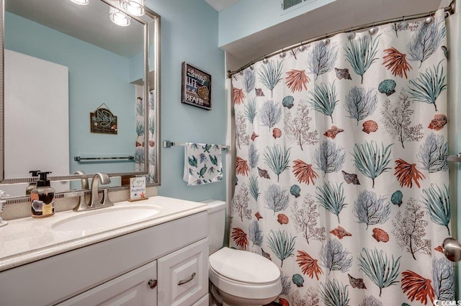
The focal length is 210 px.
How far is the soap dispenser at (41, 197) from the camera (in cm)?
84.3
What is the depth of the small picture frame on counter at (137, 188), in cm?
119.1
